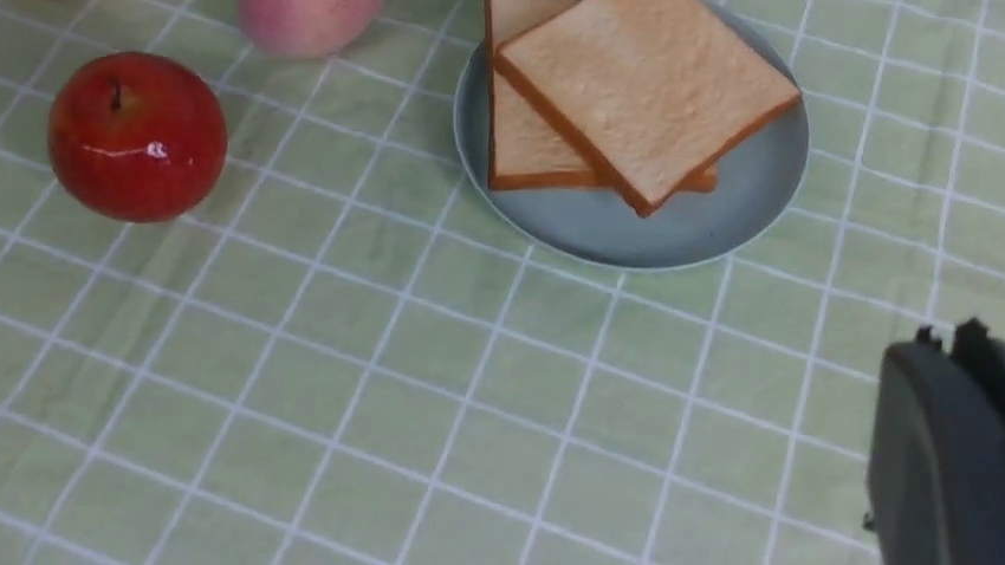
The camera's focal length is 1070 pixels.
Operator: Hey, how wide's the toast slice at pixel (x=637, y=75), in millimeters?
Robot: 111 millimeters
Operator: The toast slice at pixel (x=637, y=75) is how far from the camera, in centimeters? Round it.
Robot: 55 centimeters
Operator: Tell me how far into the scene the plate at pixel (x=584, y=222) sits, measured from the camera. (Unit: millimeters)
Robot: 543 millimeters
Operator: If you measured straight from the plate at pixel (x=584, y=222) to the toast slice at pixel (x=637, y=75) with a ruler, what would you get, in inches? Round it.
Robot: 3 inches
